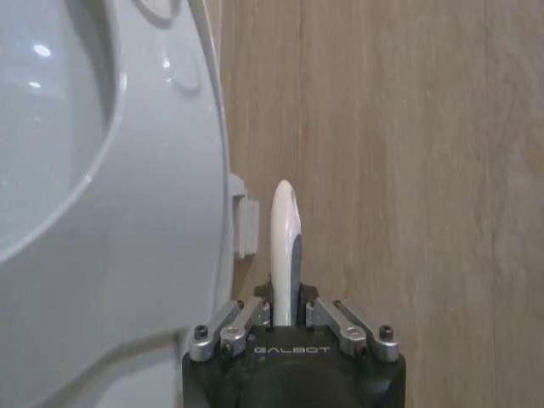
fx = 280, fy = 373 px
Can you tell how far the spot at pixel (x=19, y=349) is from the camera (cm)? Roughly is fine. 13 cm.
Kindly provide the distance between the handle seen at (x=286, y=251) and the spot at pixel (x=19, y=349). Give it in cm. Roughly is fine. 14 cm.
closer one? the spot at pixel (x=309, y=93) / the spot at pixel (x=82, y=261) The spot at pixel (x=82, y=261).
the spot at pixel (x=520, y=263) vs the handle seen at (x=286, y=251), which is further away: The spot at pixel (x=520, y=263).
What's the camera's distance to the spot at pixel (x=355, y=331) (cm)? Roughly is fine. 13 cm.
